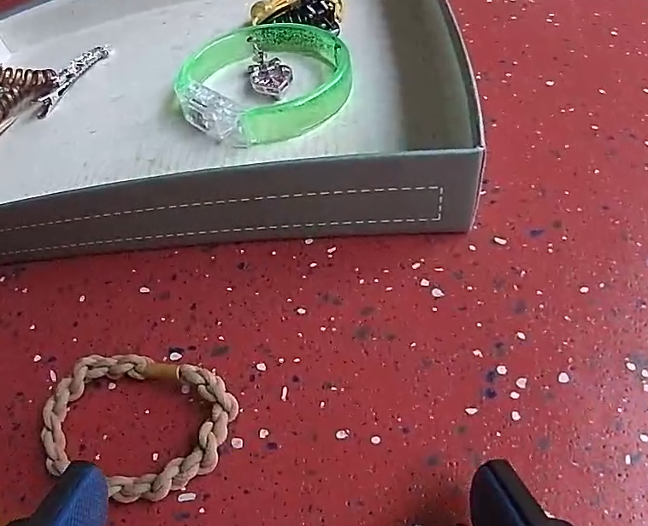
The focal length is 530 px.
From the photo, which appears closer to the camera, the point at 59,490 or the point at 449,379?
the point at 59,490

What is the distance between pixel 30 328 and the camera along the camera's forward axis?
0.169m

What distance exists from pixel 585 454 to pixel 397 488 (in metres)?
0.052

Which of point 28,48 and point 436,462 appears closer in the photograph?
point 436,462

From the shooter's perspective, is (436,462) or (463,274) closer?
(436,462)

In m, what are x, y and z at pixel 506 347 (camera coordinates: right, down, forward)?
(0.052, 0.023, 0.143)

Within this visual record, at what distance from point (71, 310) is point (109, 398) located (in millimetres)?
41

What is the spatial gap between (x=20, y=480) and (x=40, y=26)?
308 mm

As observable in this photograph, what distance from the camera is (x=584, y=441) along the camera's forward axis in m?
0.124

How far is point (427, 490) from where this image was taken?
0.122m

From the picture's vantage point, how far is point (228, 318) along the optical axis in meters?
0.160

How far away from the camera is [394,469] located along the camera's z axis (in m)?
0.127

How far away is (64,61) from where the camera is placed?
0.920ft

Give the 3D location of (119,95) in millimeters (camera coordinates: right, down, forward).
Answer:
(-100, -86, 240)

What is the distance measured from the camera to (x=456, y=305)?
153 mm

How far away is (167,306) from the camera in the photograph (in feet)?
0.544

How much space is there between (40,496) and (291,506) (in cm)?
7.8
